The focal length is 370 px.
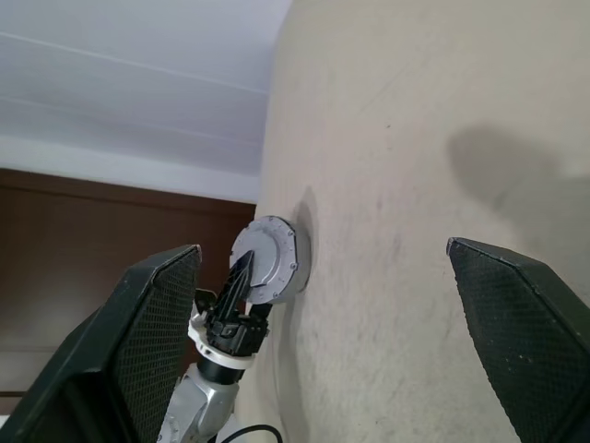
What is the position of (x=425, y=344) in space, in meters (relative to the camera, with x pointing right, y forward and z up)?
(0.066, 0.178, -0.061)

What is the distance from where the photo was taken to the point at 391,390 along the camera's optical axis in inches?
7.88

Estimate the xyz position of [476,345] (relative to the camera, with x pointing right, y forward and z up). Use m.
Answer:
(0.047, 0.091, -0.031)

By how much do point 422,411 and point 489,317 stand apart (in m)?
0.113

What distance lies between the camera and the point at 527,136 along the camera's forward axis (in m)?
0.134

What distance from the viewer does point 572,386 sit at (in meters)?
0.060

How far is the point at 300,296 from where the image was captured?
1.213 ft

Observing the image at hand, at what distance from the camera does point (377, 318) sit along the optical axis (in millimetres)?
225

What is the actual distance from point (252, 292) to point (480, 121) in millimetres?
276

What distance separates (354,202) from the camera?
277mm

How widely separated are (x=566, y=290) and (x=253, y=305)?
1.093 feet

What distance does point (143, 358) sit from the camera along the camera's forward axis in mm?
67

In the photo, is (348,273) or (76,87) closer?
(348,273)

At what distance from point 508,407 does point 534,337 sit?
0.77 inches

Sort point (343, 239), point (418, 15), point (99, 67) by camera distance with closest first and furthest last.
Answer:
point (418, 15)
point (343, 239)
point (99, 67)

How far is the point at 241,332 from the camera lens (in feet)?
1.177

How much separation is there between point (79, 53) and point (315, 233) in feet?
2.658

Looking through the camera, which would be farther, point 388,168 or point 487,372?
point 388,168

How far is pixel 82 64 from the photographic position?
0.846 meters

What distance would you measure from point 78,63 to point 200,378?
0.824 meters

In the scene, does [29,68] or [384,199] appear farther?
[29,68]

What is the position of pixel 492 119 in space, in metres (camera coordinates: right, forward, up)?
(0.085, 0.151, 0.042)

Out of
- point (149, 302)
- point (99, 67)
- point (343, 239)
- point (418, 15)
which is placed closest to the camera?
point (149, 302)
